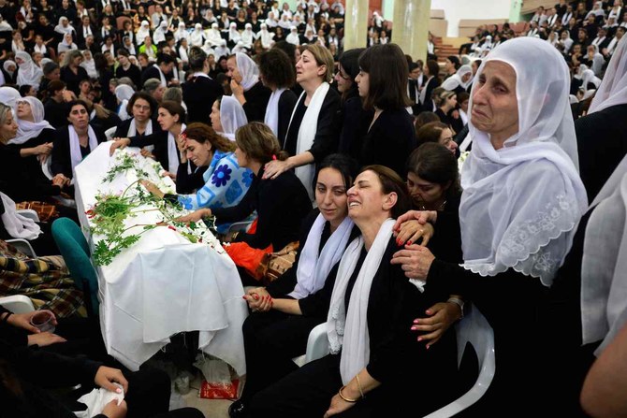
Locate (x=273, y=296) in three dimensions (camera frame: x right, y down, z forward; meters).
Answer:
(-0.21, 0.47, 2.67)

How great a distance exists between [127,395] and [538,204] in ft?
5.45

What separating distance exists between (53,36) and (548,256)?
14.3 meters

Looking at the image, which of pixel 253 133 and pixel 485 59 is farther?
pixel 253 133

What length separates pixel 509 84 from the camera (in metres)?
1.55

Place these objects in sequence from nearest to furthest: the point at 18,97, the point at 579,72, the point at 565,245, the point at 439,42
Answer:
the point at 565,245, the point at 18,97, the point at 579,72, the point at 439,42

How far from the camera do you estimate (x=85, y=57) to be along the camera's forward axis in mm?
11469

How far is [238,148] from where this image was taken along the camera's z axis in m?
3.27

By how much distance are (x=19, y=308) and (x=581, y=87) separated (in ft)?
33.9

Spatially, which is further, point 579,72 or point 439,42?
point 439,42

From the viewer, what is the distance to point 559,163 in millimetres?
1407

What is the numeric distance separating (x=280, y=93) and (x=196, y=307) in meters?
2.17

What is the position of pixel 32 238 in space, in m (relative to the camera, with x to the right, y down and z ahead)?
(-1.95, 0.21, 3.47)

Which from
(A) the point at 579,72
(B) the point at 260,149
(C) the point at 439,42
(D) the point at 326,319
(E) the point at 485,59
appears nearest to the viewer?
(E) the point at 485,59

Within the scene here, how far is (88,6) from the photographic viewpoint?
15.1 metres

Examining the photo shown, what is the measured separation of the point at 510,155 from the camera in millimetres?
1516

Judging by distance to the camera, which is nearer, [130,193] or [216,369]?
[216,369]

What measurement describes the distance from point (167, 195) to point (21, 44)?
10.5 meters

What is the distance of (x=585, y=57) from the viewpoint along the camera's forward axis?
1337cm

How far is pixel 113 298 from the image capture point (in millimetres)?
2363

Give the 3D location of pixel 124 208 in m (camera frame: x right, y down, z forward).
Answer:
(-1.13, -0.01, 2.99)

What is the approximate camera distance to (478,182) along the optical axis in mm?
1603

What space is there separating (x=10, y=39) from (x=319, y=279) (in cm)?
1233
